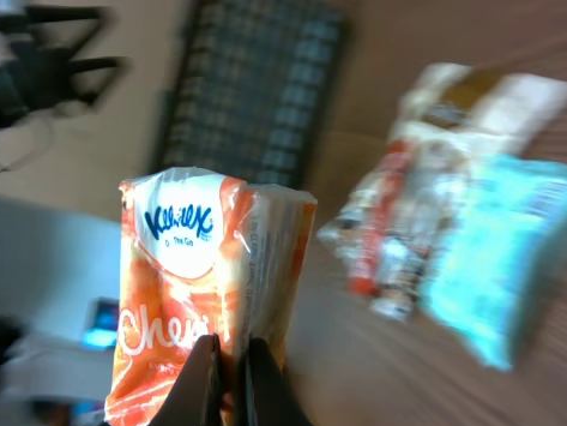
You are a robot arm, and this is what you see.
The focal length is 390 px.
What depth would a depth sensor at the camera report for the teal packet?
24.7 centimeters
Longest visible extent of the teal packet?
12.7 centimeters
